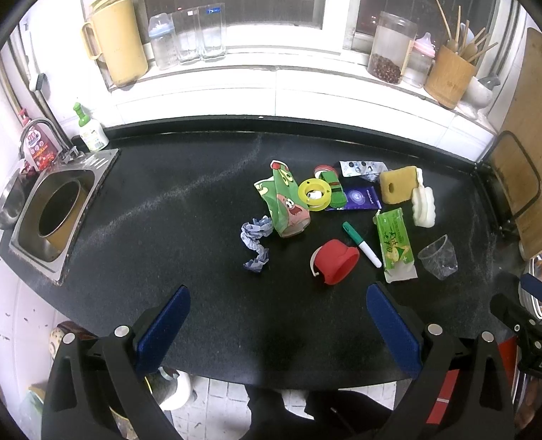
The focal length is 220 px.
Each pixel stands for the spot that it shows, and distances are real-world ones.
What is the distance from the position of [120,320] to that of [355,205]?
0.47m

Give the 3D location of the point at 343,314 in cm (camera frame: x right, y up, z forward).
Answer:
(11.0, -14.4, 29.8)

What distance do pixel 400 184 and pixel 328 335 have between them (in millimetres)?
310

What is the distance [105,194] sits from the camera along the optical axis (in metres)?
0.41

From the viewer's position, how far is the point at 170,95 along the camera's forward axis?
42.4cm

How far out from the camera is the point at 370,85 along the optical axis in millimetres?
361

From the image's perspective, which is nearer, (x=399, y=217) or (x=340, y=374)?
(x=340, y=374)

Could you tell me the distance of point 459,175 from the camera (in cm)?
45.9

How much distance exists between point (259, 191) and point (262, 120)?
0.648 ft

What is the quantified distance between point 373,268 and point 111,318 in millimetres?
469

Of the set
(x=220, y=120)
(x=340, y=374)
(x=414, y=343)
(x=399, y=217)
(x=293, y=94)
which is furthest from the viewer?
(x=220, y=120)

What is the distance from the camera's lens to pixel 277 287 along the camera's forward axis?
321mm

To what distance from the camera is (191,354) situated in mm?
266

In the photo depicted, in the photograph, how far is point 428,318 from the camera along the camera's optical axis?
0.28 metres

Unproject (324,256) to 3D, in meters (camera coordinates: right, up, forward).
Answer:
(0.075, -0.051, 0.297)

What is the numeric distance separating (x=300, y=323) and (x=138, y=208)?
1.234 ft

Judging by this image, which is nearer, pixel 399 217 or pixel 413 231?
pixel 399 217

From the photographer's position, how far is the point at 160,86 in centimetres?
39.8

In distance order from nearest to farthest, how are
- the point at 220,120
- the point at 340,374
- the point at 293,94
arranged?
the point at 340,374 < the point at 293,94 < the point at 220,120

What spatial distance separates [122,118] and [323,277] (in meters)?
0.66

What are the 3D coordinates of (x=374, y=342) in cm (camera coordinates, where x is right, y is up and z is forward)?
(16.0, -19.0, 27.2)

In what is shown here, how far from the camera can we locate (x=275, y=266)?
0.34 m

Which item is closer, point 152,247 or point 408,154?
point 152,247
